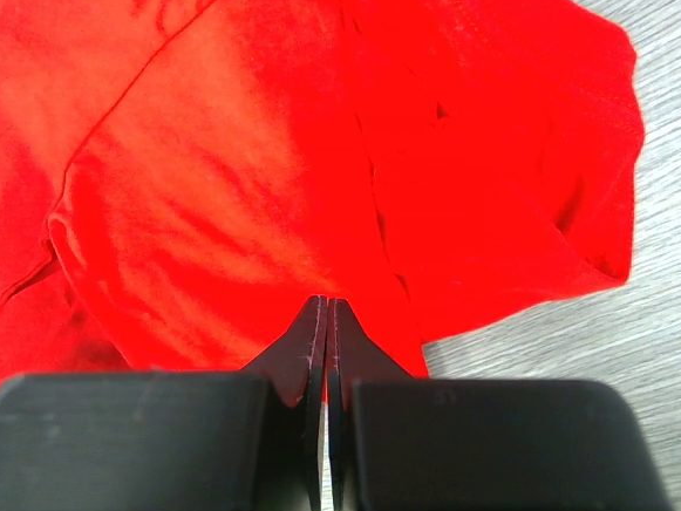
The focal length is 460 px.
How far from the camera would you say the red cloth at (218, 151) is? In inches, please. 8.3 in
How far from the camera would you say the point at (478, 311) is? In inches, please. 7.3 in
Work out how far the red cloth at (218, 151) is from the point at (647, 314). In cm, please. 19.2 cm
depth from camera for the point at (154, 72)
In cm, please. 21.3 cm
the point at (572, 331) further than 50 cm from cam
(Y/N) N
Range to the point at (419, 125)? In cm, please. 18.0 cm
